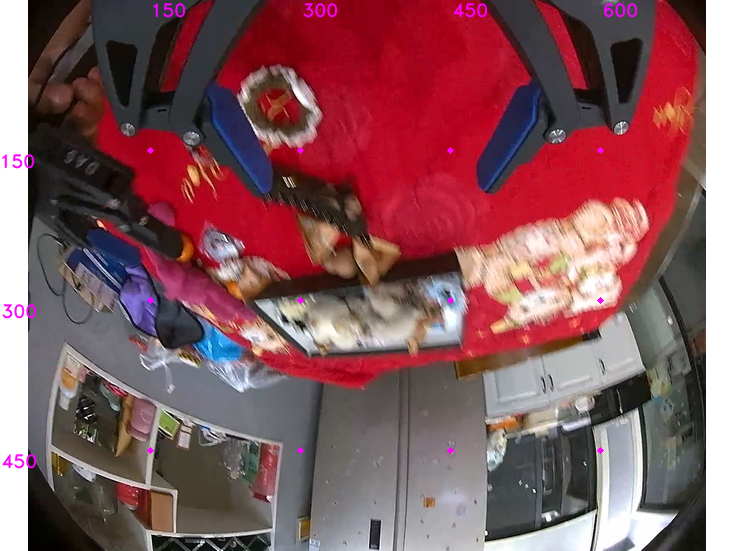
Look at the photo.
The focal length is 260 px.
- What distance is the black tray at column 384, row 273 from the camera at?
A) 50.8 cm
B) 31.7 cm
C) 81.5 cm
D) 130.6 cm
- B
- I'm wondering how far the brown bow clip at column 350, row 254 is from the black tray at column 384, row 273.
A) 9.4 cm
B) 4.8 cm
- B
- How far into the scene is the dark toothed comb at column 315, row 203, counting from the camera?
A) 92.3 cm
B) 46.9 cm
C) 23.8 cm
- C
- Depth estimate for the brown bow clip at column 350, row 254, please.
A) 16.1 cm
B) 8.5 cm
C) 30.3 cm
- C
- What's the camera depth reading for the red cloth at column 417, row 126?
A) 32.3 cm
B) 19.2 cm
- B
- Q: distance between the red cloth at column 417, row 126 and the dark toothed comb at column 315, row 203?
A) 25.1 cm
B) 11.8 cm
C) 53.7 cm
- B
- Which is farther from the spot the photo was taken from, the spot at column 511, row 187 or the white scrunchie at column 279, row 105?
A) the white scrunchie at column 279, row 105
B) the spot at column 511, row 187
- B
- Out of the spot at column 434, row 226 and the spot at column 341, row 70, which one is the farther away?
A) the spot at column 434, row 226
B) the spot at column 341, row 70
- A
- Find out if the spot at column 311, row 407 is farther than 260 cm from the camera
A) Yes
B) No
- B
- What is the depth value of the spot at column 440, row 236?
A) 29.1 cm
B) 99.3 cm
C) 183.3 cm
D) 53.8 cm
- A
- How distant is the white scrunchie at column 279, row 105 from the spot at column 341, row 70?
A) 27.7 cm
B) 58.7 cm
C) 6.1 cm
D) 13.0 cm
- C
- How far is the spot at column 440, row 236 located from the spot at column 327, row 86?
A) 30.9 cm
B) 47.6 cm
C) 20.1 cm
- C
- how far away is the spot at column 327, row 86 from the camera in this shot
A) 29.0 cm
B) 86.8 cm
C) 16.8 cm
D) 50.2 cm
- C
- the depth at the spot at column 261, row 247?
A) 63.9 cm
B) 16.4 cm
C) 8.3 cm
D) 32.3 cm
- D
